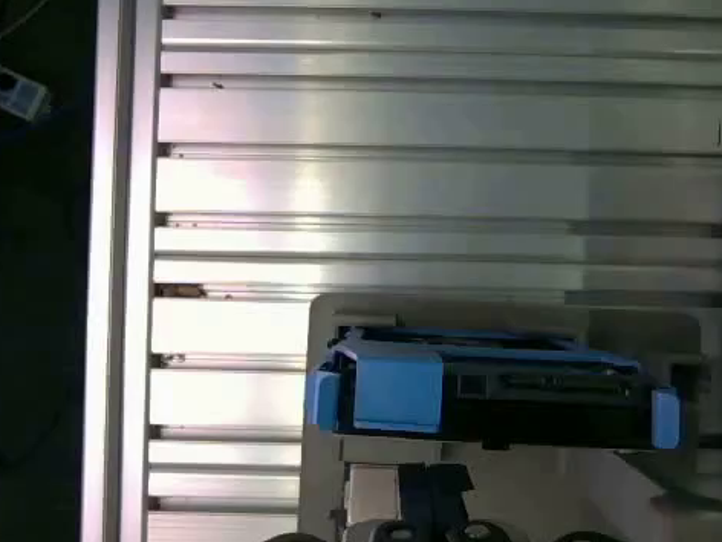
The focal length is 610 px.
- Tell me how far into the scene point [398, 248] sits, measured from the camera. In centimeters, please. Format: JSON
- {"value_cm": 34.6}
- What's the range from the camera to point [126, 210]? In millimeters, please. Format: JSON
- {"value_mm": 357}
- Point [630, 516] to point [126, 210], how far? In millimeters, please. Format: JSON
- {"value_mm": 301}
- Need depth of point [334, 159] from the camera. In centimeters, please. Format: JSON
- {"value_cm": 34.9}
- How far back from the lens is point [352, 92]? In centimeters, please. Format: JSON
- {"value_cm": 34.9}
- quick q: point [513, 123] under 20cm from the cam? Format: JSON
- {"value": false}
